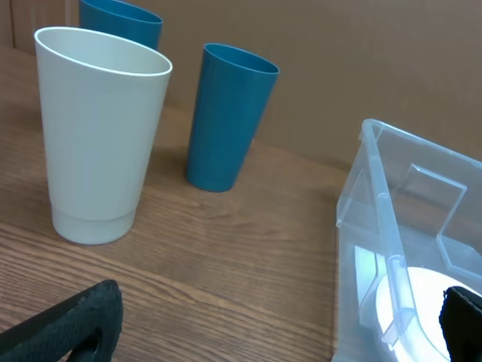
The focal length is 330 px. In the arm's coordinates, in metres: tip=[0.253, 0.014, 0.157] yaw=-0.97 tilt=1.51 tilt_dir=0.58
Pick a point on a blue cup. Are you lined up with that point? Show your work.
Blue cup: at (239, 75)
Going straight down, the gripper lands: below the image
Offset right in the image ≈ -0.047 m
Offset up in the image ≈ 0.280 m
Image right, in the arm's axes = (cos(yaw), sin(yaw)) = (cos(-0.97), sin(-0.97)) = (0.565, -0.825)
Image up, in the arm's axes = (-sin(yaw), cos(yaw)) = (0.825, 0.565)
Move = offset right × image right + offset up × image up = -0.047 × (0.565, -0.825) + 0.280 × (0.825, 0.565) = (0.204, 0.197) m
Goal = tip + move = (0.253, 0.014) + (0.204, 0.197) = (0.457, 0.211) m
Length of the move = √(0.204² + 0.197²) = 0.284 m
Lined up (within 0.02 m)? 0.284 ≥ 0.02, so no
